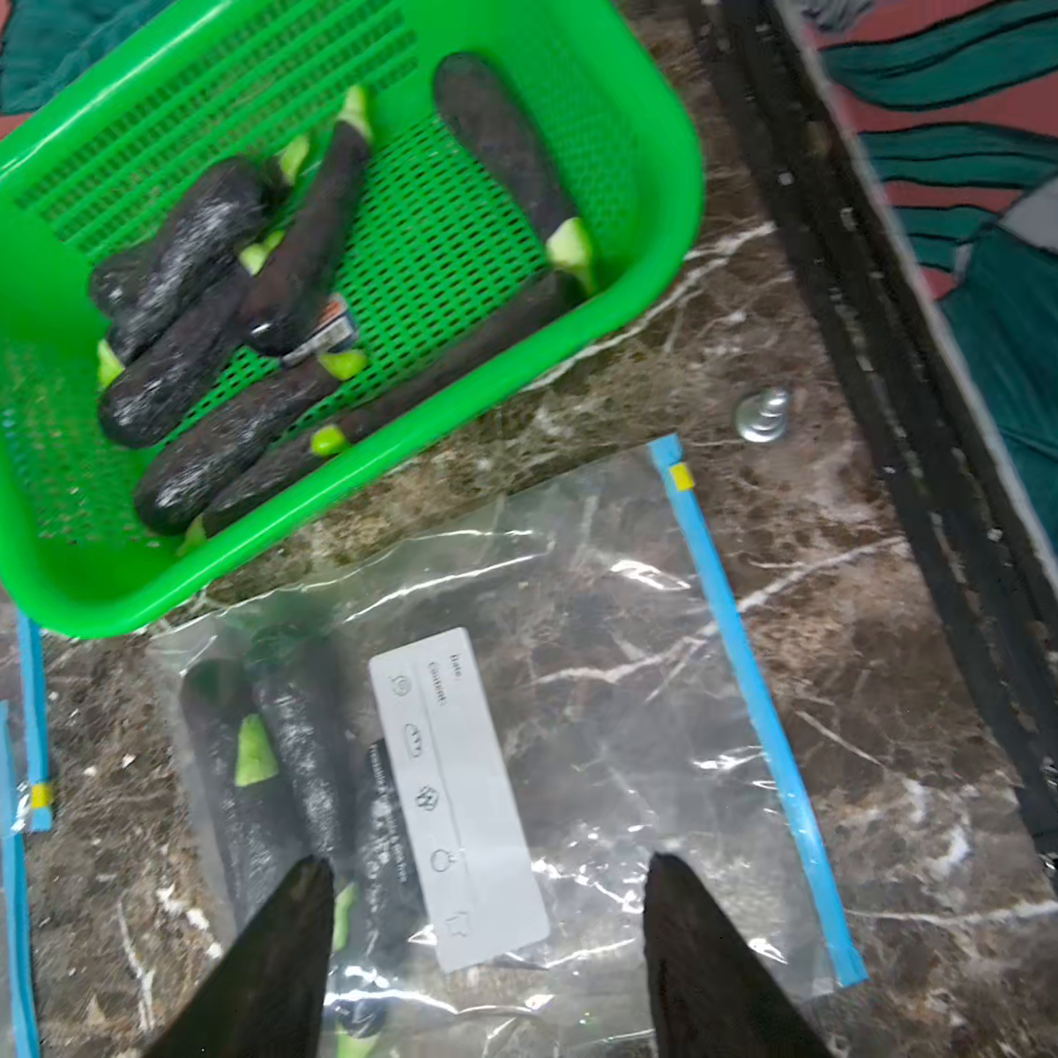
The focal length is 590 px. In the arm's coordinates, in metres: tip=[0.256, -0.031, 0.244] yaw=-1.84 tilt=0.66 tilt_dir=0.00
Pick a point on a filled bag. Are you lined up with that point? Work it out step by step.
Filled bag: at (632, 643)
Spot straight below the gripper: (571, 721)
Offset right in the image ≈ 0.033 m
Offset up in the image ≈ 0.040 m
Image right, in the arm's axes = (cos(yaw), sin(yaw)) = (cos(-1.84), sin(-1.84)) = (-0.266, -0.964)
Image up, in the arm's axes = (-sin(yaw), cos(yaw)) = (0.964, -0.266)
Move = offset right × image right + offset up × image up = 0.033 × (-0.266, -0.964) + 0.040 × (0.964, -0.266) = (0.030, -0.042) m
New position = tip + move = (0.256, -0.031) + (0.030, -0.042) = (0.286, -0.073) m
Length of the move = √(0.030² + (-0.042)²) = 0.052 m
Lined up (within 0.02 m)? 0.052 ≥ 0.02, so no
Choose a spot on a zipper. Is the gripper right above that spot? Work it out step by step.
Zipper: at (763, 723)
Spot straight below the gripper: (571, 721)
Offset right in the image ≈ 0.097 m
Offset up in the image ≈ 0.002 m
Image right, in the arm's axes = (cos(yaw), sin(yaw)) = (cos(-1.84), sin(-1.84)) = (-0.266, -0.964)
Image up, in the arm's axes = (-sin(yaw), cos(yaw)) = (0.964, -0.266)
Move = offset right × image right + offset up × image up = 0.097 × (-0.266, -0.964) + 0.002 × (0.964, -0.266) = (-0.024, -0.094) m
New position = tip + move = (0.256, -0.031) + (-0.024, -0.094) = (0.232, -0.125) m
Length of the move = √((-0.024)² + (-0.094)²) = 0.097 m
Lined up (within 0.02 m)? 0.097 ≥ 0.02, so no
